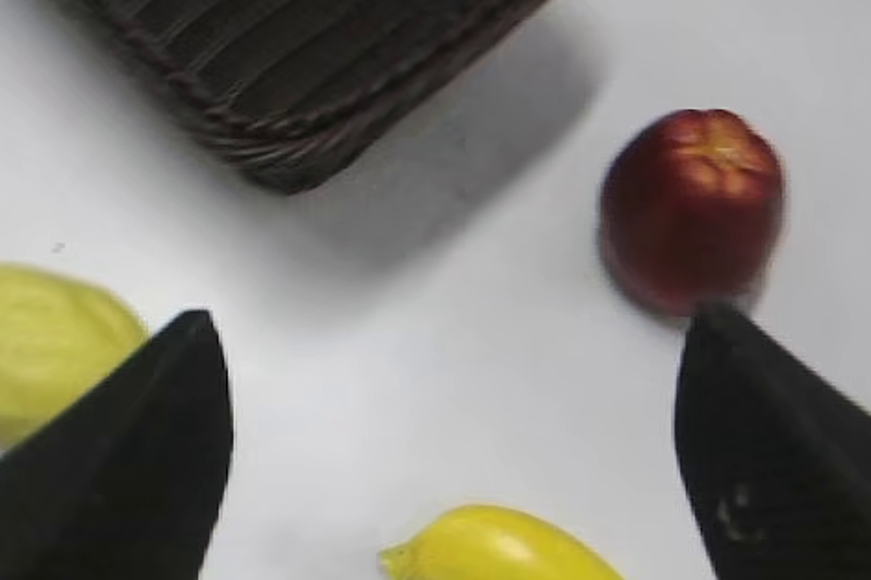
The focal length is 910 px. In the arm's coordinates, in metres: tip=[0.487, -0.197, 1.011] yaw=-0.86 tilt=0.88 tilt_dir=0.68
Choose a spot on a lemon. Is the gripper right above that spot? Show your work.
Lemon: at (12, 345)
Where the gripper would land: (432, 537)
Offset right in the picture ~ -0.131 m
Offset up in the picture ~ 0.055 m
Picture right, in the arm's axes = (cos(yaw), sin(yaw)) = (cos(-0.86), sin(-0.86)) = (0.652, -0.758)
Picture up, in the arm's axes = (-sin(yaw), cos(yaw)) = (0.758, 0.652)
Move = offset right * picture right + offset up * picture up = -0.131 * (0.652, -0.758) + 0.055 * (0.758, 0.652) = (-0.044, 0.135) m
New position = tip + move = (0.487, -0.197) + (-0.044, 0.135) = (0.443, -0.062) m
Length of the move = sqrt((-0.044)**2 + 0.135**2) = 0.142 m
Lined up (within 0.02 m)? 0.142 >= 0.02, so no
